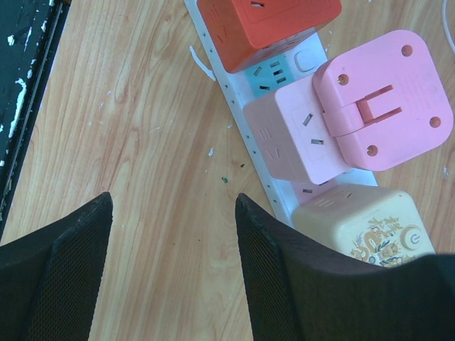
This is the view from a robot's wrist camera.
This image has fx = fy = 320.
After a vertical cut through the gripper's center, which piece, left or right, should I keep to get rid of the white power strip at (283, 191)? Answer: left
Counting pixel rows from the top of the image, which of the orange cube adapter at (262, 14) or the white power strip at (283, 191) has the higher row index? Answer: the white power strip
